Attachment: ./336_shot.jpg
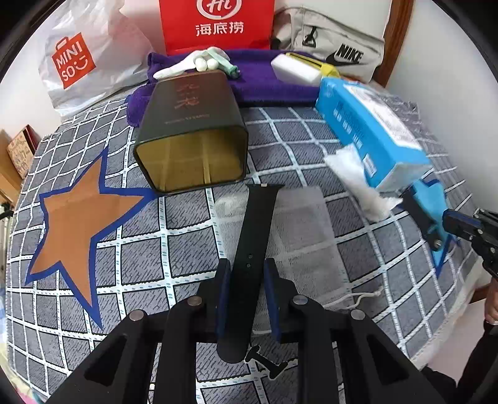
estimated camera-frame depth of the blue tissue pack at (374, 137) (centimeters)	14.3
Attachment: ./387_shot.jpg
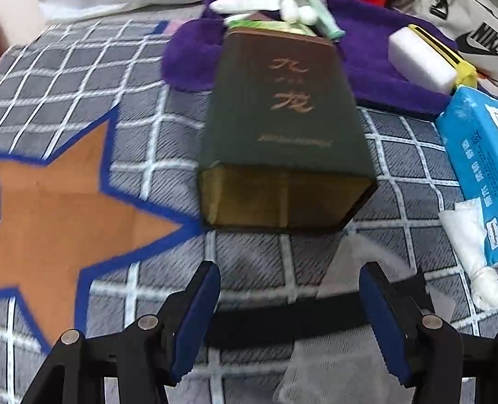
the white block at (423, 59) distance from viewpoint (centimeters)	21.4
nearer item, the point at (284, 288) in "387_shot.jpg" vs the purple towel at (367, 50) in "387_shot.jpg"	point at (284, 288) in "387_shot.jpg"
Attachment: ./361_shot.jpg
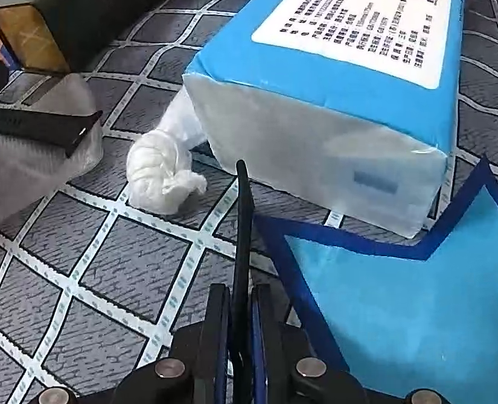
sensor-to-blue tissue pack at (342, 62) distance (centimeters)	10.6
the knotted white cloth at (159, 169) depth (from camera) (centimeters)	14.0
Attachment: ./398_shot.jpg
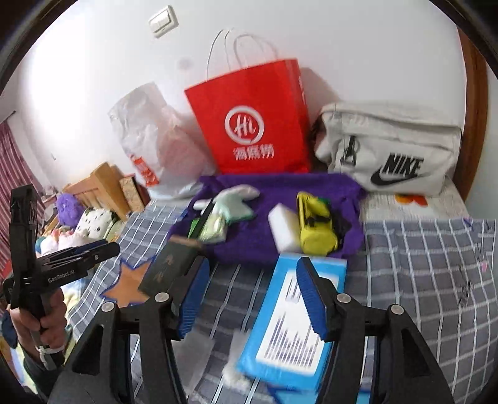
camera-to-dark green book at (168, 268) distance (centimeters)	26.8
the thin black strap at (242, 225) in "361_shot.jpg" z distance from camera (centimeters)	13.2
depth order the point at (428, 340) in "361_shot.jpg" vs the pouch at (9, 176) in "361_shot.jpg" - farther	pouch at (9, 176) in "361_shot.jpg"
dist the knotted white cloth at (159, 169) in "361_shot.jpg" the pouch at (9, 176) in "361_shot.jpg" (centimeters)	10.4
